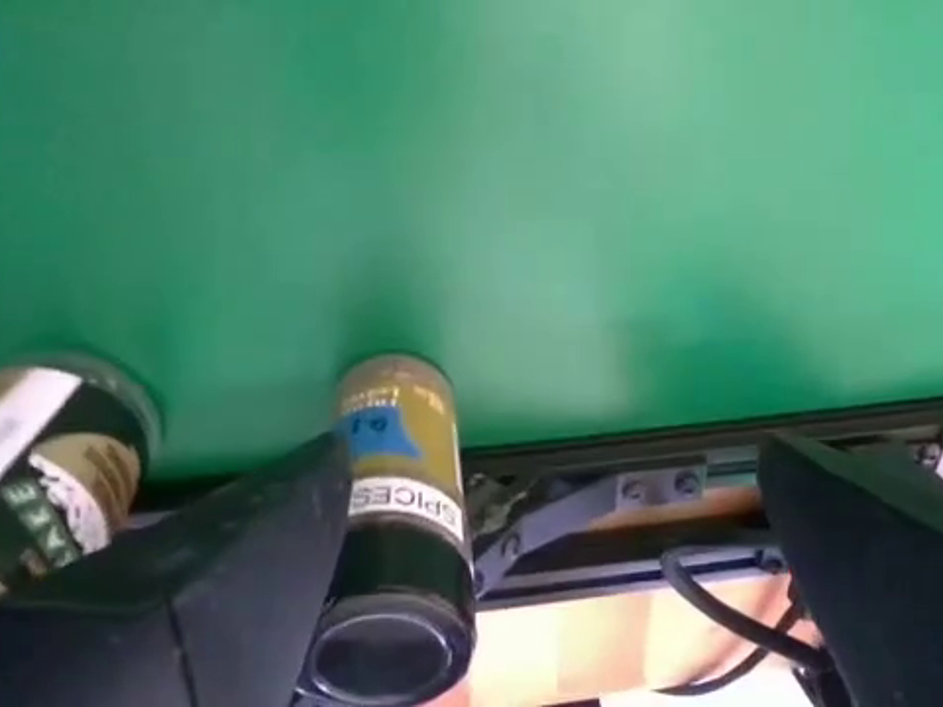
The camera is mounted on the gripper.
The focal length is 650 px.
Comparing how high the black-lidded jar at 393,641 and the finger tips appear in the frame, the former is lower.
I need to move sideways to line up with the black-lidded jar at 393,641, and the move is 0.034 m to the left.
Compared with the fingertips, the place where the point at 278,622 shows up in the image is lower.
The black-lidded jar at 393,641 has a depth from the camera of 0.138 m.
